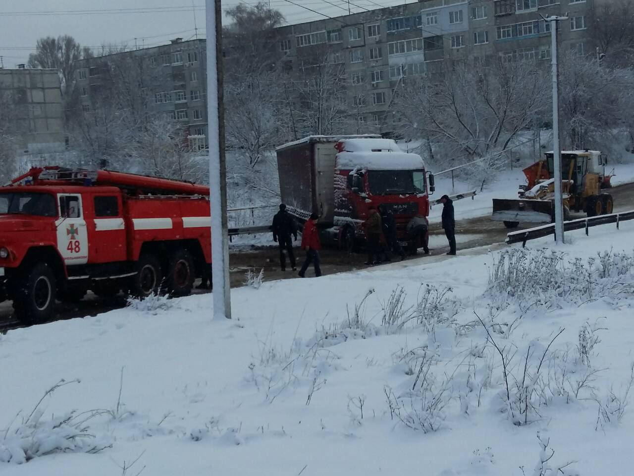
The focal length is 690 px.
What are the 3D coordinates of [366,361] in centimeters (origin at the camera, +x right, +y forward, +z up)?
(50, 695, -123)

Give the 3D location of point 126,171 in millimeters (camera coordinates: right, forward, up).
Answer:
(-11534, 41938, 4024)

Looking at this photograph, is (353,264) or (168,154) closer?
(353,264)

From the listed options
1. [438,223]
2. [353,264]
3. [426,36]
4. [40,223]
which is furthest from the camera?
[426,36]

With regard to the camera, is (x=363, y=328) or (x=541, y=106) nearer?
(x=363, y=328)

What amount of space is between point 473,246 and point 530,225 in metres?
6.78

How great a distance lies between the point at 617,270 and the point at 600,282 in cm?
99

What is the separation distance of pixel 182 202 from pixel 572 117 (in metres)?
36.6

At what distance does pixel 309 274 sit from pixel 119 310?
744 centimetres

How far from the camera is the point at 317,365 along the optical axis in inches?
263

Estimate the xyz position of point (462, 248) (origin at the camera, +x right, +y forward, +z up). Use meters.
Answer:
(4.52, 21.52, -0.31)

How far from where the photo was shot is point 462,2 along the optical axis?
66750 millimetres

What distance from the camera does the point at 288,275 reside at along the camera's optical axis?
57.4 ft

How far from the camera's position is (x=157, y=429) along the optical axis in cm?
509

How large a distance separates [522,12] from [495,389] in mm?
64576

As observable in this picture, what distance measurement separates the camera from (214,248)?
376 inches

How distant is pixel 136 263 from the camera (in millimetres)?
13680

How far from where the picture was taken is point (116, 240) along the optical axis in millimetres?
13133

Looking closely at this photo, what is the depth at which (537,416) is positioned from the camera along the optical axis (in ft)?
17.0

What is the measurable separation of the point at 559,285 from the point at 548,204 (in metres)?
14.0

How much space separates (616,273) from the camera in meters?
11.5

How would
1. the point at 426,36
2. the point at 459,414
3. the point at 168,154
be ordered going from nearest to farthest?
1. the point at 459,414
2. the point at 168,154
3. the point at 426,36

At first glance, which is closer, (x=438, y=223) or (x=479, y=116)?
(x=438, y=223)
